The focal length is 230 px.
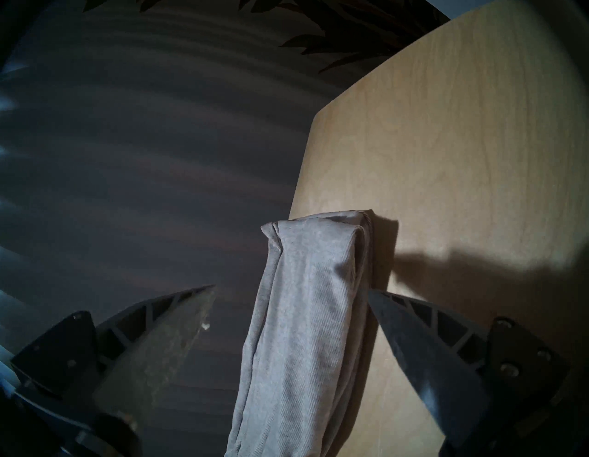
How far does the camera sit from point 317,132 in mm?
343

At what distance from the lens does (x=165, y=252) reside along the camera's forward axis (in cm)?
81.7

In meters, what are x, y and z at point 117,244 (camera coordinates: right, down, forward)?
(-0.647, 0.065, 0.765)

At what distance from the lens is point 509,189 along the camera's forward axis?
0.086 m

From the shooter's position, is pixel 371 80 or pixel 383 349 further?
pixel 371 80

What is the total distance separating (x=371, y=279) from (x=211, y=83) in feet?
2.917

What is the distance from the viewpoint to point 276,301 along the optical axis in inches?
12.18

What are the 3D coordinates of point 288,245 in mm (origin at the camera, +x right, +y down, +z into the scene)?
(-4, 24, 303)

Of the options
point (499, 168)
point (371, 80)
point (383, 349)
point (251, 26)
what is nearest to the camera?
point (499, 168)

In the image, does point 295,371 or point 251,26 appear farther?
point 251,26

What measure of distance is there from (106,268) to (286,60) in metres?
1.059

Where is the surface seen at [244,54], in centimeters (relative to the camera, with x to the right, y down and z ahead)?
(-17.5, -64.9, 76.6)

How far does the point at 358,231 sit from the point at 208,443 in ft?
5.149

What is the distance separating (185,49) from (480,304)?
1.041m

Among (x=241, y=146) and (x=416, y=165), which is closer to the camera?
(x=416, y=165)

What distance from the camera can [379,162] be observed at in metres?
0.184

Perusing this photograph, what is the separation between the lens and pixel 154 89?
0.710 m

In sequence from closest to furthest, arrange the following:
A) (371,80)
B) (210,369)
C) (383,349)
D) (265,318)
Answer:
(383,349) < (371,80) < (265,318) < (210,369)

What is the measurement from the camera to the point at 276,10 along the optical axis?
756 mm

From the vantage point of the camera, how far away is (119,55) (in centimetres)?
64.6

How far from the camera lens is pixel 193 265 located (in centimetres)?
85.4

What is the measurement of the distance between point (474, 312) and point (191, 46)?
104.4 cm

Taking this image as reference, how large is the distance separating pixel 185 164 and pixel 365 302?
0.812m
